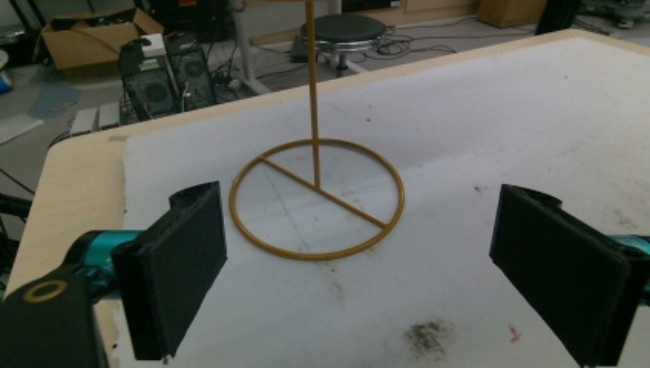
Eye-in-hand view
Distance from pixel (327, 342) to pixel (433, 74)? (in inches)
17.1
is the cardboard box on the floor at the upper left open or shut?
open
Is pixel (63, 32) nearer to the camera than pixel (433, 74), or the other way round?
pixel (433, 74)
how far away is the white mat at (491, 131) from the camera in this shot
(in inches)
15.2
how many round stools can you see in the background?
There is one round stool.
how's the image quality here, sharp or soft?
a bit soft and grainy
